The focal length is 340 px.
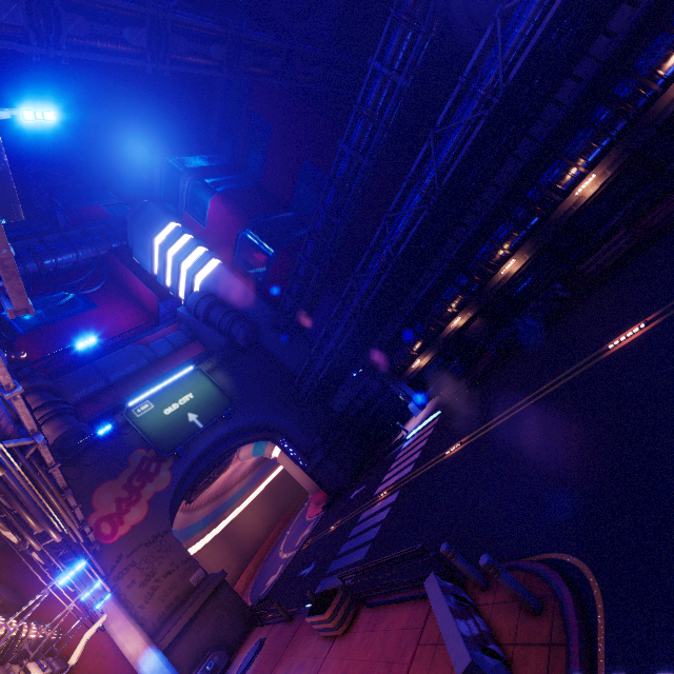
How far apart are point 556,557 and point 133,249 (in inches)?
2061

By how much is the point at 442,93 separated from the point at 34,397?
46248 mm

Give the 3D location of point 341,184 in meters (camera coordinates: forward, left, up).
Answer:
(25.77, -0.36, 11.63)

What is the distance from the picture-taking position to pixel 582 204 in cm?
1702

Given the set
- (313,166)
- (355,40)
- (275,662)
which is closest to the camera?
(275,662)

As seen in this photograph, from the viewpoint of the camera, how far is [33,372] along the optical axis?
1410cm

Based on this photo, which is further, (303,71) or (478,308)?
(303,71)

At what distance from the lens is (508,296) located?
21.2 metres

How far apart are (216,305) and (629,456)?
116 ft

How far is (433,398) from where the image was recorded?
90.0 ft

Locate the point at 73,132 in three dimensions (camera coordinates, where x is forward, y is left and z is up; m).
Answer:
(58.16, 45.53, 35.35)

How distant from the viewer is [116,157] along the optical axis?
2618 inches

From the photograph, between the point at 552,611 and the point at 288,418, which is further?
the point at 288,418

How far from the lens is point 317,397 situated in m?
35.9

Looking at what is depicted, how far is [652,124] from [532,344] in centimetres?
1042

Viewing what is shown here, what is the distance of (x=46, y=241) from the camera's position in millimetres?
42281

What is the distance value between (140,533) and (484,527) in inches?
987

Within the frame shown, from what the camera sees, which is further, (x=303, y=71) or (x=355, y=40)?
(x=355, y=40)

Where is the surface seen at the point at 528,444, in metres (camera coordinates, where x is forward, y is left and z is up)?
(9.85, -5.59, -3.16)

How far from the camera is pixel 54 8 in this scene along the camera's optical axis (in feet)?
46.5

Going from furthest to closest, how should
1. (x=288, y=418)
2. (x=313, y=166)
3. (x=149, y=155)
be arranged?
(x=149, y=155)
(x=313, y=166)
(x=288, y=418)

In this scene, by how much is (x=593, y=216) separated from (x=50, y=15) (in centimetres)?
2638

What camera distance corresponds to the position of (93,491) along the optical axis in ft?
80.0
